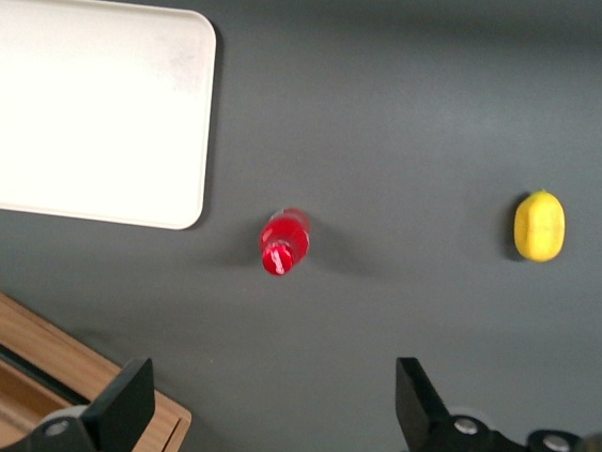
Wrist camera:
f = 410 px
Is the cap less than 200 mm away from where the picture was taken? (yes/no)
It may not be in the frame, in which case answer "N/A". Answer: no
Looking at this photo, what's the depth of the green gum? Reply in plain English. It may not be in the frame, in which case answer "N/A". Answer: N/A
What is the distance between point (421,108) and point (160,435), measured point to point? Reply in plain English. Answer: A straight line from point (421,108) to point (160,435) would be 522 mm long.
